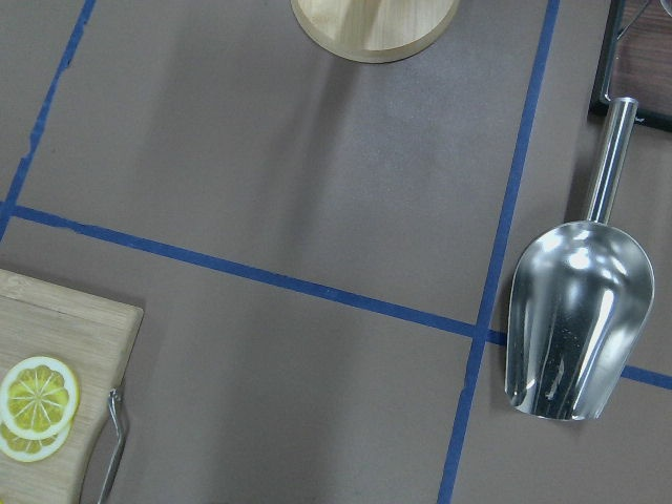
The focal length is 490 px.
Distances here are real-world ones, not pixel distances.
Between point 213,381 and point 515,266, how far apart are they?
253 mm

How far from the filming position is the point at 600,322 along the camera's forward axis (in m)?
0.34

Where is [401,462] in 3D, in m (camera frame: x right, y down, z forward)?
(0.048, 0.159, 0.363)

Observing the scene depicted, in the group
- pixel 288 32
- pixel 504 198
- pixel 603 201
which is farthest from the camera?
pixel 288 32

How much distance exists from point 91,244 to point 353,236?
0.21 m

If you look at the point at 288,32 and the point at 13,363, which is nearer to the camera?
the point at 13,363

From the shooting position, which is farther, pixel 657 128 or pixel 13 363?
pixel 657 128

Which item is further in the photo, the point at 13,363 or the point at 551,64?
the point at 551,64

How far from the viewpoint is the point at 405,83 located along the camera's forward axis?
16.23 inches

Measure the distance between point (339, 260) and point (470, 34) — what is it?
0.23m

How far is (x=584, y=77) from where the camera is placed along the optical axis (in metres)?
0.41

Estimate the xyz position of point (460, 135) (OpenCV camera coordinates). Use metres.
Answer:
(0.102, -0.095, 0.404)

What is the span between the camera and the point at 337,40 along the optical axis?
0.41 metres

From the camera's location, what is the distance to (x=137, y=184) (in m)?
0.40

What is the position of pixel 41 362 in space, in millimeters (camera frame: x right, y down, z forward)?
(-220, 84, 361)

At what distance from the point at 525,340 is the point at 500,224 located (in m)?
0.10

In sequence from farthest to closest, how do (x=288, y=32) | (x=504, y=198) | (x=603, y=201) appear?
(x=288, y=32) > (x=504, y=198) > (x=603, y=201)

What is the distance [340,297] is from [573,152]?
8.88 inches

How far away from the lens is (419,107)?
1.340ft

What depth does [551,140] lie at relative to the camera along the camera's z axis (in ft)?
1.32

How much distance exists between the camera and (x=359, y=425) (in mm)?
368

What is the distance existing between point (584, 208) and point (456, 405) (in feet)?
0.58

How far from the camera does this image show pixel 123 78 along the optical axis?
419 mm
